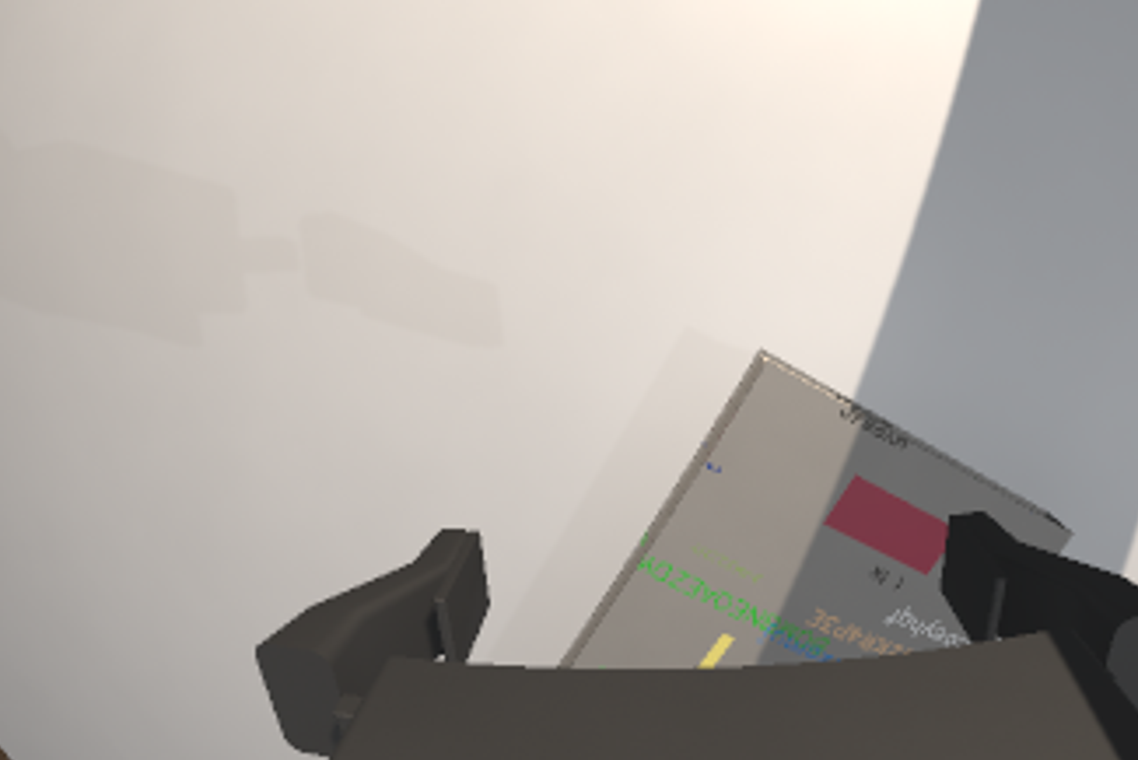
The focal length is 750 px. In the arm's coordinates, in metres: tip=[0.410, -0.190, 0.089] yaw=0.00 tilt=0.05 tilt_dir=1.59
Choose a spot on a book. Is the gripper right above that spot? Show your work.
Book: pixel (796, 541)
Where the gripper would land: (702, 430)
Error right in the image ≈ 0.032 m
Error up in the image ≈ -0.036 m
Image right, in the arm's axes = (cos(yaw), sin(yaw)) = (cos(0.00), sin(0.00)) = (1.000, 0.000)
Image up, in the arm's axes = (-sin(yaw), cos(yaw)) = (0.000, 1.000)
Move = error right * image right + error up * image up = 0.032 * (1.000, 0.000) + (-0.036) * (0.000, 1.000) = (0.032, -0.036) m
Goal = tip + move = (0.410, -0.190) + (0.032, -0.036) = (0.442, -0.226) m
Length of the move = sqrt(0.032^2 + (-0.036)^2) = 0.048 m
Lined up (within 0.02 m)? 0.048 >= 0.02, so no
